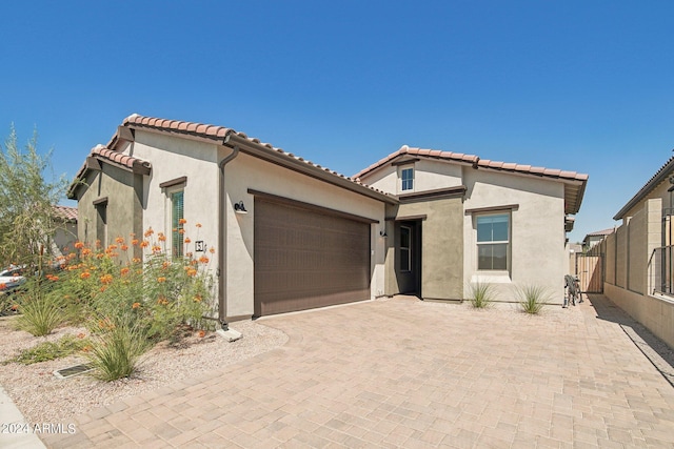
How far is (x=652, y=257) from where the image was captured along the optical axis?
7391mm

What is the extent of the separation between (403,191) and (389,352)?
26.0ft

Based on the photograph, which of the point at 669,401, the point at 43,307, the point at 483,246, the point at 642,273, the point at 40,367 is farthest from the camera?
the point at 483,246

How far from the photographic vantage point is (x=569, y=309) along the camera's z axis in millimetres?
10195

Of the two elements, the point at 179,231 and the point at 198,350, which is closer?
the point at 198,350

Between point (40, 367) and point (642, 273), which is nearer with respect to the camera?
point (40, 367)

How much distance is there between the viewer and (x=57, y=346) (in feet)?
18.1

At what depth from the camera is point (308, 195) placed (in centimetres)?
923

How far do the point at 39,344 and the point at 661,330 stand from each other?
12192 mm

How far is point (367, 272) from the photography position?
12.0 meters

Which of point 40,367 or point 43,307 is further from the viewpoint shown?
point 43,307

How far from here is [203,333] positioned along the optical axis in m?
6.24

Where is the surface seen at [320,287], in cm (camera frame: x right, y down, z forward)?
(-51, 196, 983)

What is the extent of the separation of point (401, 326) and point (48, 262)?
9749 mm

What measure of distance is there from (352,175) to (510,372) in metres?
10.4

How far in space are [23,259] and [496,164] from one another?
14.4 metres

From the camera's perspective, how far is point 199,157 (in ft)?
24.1

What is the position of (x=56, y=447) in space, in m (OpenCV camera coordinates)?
(-2.50, 1.99, 2.83)

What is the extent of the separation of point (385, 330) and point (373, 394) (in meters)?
3.41

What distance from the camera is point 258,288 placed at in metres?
7.82

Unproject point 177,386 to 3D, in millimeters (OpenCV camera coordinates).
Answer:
(-2078, 2112, 4133)

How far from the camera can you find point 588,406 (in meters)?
3.70

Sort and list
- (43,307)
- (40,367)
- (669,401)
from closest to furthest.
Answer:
(669,401), (40,367), (43,307)
